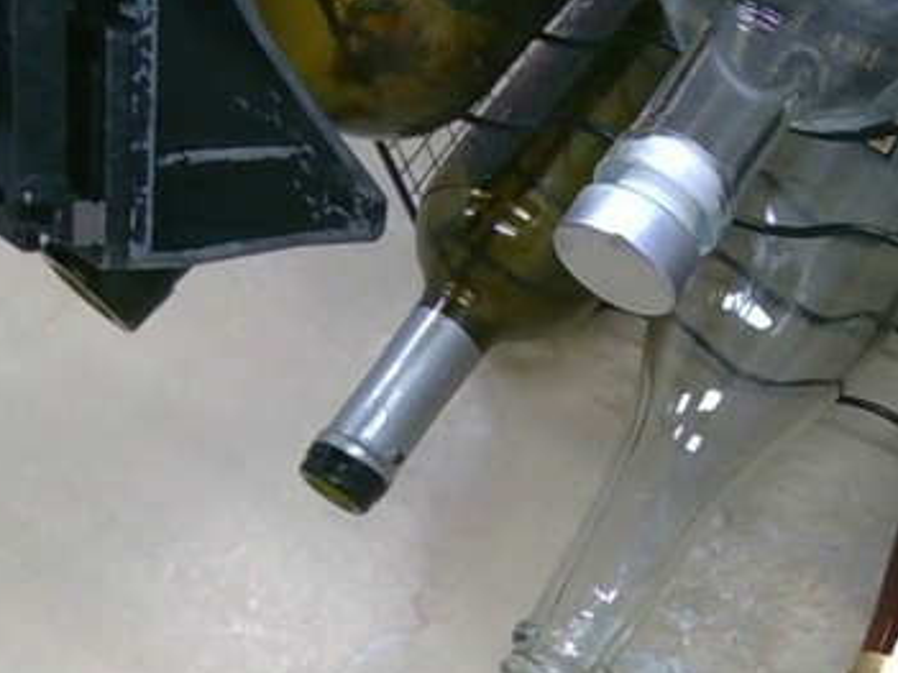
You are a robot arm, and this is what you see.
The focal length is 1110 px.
(1) Depth relative to the camera, the wine bottle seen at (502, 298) vs the silver cap seen at (645, 216): closer or farther?
Solution: Farther.
(2) what sideways direction should the silver cap seen at (645, 216) move in to be centred in the image horizontally?
Solution: Left.
(3) Which direction, right or left, would a robot push the silver cap seen at (645, 216) to get it to the wine bottle?
Solution: Left.
(4) Is the silver cap seen at (645, 216) wider than a width of 2 cm?
Solution: Yep.
